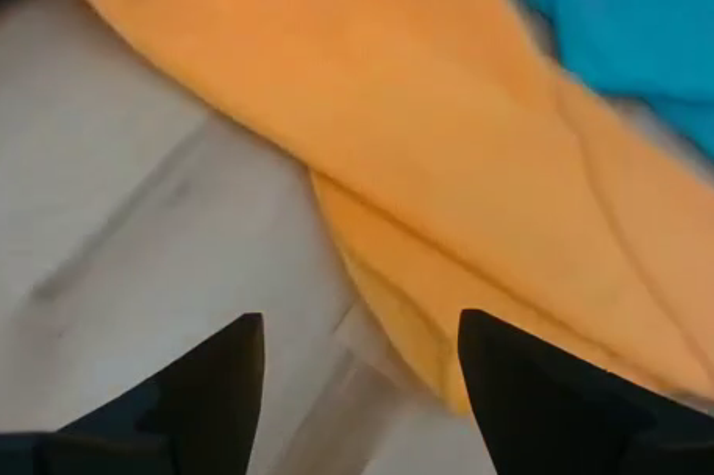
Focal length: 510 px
### If a spotlight crossed the photo starting at the left edge, would it light the orange cloth at pixel <511, 210> before or after lighting the centre?
after

### Mirror this picture across its horizontal midline: is the towel at pixel <680, 32> now left or right of centre?
right

